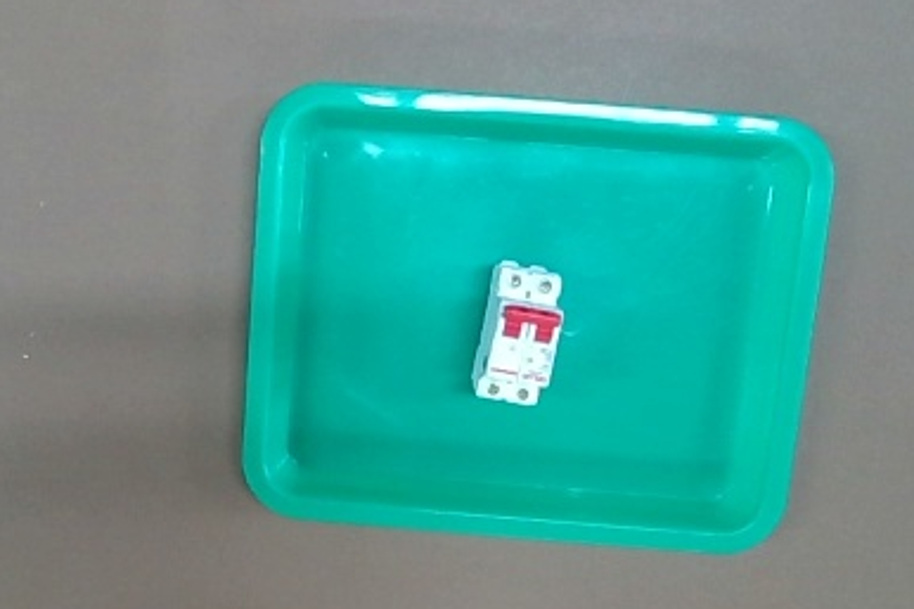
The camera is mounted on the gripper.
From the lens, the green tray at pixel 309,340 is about 22.8 in away.
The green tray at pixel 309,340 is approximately 13.1 in in width.
